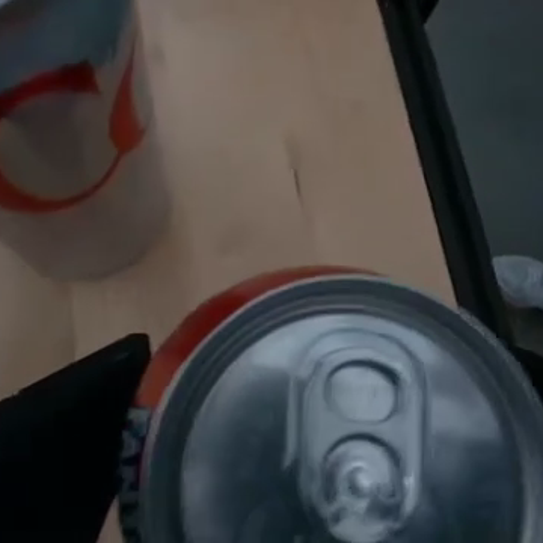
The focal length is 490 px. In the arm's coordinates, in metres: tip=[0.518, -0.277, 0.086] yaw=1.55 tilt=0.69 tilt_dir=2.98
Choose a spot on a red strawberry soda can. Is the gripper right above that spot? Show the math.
Red strawberry soda can: at (343, 408)
Going straight down, the gripper lands at: (315, 360)
Error right in the picture ≈ -0.005 m (measured parallel to the ground, though from here the point appears right of the landing spot)
Error up in the picture ≈ -0.013 m
Picture right, in the arm's axes = (cos(yaw), sin(yaw)) = (cos(1.55), sin(1.55)) = (0.021, 1.000)
Picture up, in the arm's axes = (-sin(yaw), cos(yaw)) = (-1.000, 0.021)
Move = error right × picture right + error up × picture up = -0.005 × (0.021, 1.000) + (-0.013) × (-1.000, 0.021) = (0.013, -0.005) m
Goal = tip + move = (0.518, -0.277) + (0.013, -0.005) = (0.531, -0.282) m
Distance to move = √(0.013² + (-0.005)²) = 0.014 m
Lined up (within 0.02 m)? 0.014 < 0.02, so yes
